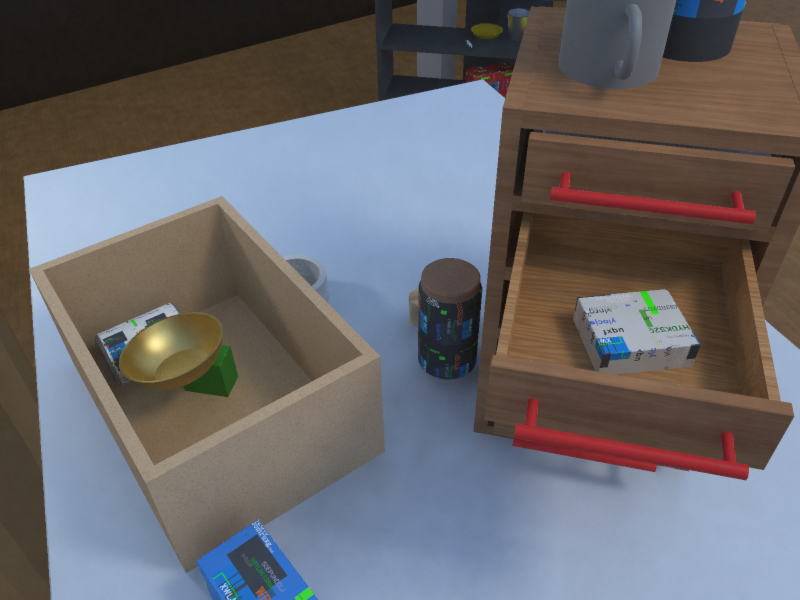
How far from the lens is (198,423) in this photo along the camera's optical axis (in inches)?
35.55

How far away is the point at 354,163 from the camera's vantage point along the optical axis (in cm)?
136.3

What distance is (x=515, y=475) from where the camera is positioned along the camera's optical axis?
84.3 centimetres

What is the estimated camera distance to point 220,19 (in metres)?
3.461

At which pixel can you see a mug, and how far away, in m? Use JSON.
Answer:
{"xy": [607, 40], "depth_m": 0.592}

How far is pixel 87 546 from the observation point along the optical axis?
0.783 m

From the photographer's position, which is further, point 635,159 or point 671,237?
point 671,237

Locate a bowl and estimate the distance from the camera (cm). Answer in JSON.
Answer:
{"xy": [172, 351], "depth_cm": 90.5}

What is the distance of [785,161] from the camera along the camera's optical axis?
562 mm

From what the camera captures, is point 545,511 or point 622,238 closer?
point 622,238

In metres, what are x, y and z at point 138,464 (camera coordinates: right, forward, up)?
(-0.242, 0.659, -0.152)

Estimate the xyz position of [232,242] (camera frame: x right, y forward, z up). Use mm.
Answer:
(-233, 989, 80)

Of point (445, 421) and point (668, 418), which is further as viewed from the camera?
point (445, 421)

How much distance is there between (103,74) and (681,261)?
3.239m

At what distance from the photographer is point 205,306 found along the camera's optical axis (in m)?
1.057

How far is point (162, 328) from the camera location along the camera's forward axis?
2.974 feet

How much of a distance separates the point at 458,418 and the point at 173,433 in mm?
359

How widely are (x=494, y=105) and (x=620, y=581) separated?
1.059 m

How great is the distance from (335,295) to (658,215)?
22.56 inches
